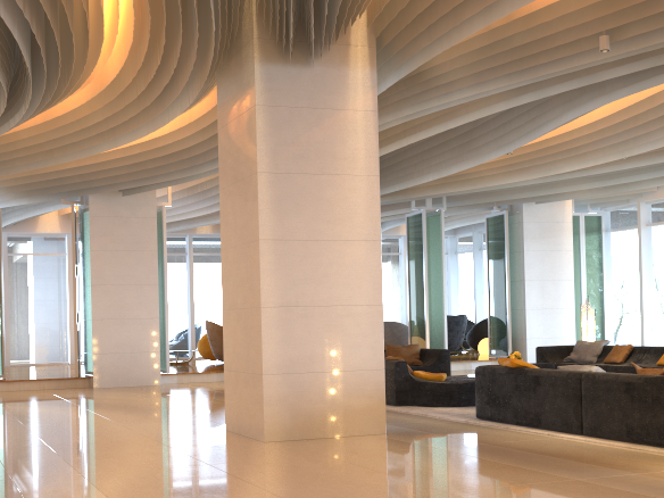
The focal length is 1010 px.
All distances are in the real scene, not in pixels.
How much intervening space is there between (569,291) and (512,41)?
12.8m

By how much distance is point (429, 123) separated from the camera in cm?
1332

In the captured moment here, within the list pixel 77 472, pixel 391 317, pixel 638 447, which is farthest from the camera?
pixel 391 317

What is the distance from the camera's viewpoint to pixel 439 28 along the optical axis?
29.7ft

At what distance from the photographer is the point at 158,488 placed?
6.70 metres

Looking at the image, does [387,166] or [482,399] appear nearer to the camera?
[482,399]

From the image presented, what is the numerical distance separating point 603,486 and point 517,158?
38.1 feet

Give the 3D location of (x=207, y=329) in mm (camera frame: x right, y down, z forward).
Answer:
(-2741, 1763, 22026)

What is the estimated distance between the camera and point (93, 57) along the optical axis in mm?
11017

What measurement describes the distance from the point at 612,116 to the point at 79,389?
10106 millimetres

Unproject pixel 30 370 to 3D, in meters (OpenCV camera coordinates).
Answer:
(-6.72, 2.69, 22.05)

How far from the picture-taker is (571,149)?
54.3 ft

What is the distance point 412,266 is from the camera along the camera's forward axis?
71.7ft

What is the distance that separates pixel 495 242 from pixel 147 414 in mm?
11878

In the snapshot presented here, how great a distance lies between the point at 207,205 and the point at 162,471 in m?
13.9

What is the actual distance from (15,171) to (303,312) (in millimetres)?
7709

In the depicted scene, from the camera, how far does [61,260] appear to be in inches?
1003

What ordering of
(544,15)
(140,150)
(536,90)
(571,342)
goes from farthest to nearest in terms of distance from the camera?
(571,342) > (140,150) > (536,90) > (544,15)

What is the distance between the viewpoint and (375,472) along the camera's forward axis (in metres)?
7.24

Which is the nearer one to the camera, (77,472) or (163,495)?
(163,495)

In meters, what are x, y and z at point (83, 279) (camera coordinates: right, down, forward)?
(-4.71, 0.57, 18.93)

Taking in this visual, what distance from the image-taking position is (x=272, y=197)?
30.9ft

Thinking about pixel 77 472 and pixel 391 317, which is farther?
pixel 391 317
